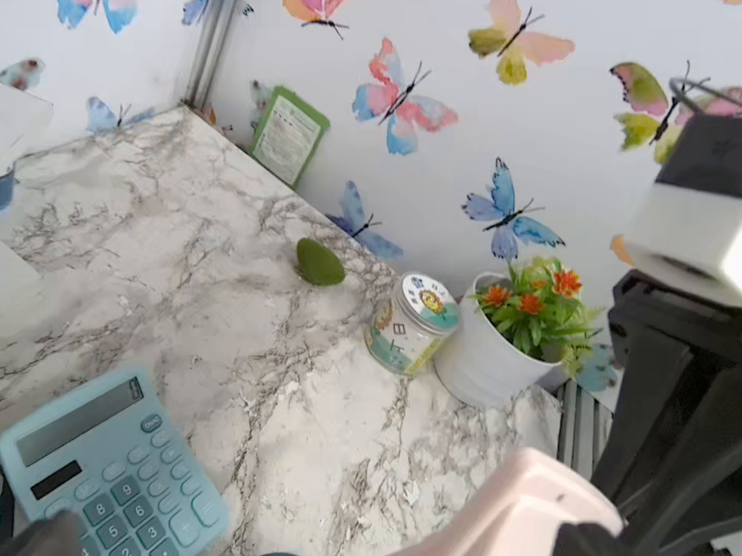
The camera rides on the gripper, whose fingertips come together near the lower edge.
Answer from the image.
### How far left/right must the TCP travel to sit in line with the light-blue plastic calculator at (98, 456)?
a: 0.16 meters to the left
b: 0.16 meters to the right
a: 0.16 meters to the left

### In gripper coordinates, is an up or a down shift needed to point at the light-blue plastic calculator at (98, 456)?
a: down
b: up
a: down

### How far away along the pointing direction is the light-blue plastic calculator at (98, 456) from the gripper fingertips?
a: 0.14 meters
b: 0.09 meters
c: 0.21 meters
c: 0.21 meters

